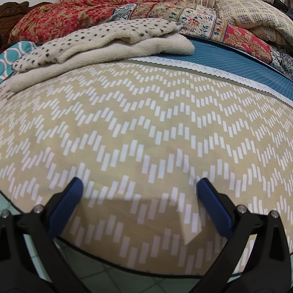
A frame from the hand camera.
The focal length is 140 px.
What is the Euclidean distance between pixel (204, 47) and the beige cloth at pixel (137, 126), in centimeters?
Approximately 37.9 cm.
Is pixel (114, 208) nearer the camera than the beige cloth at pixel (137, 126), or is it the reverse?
Pixel (114, 208).
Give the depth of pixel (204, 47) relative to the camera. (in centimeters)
Approximately 31.5 cm.
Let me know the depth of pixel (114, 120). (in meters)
Approximately 0.139 m.
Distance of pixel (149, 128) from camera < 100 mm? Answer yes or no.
No.
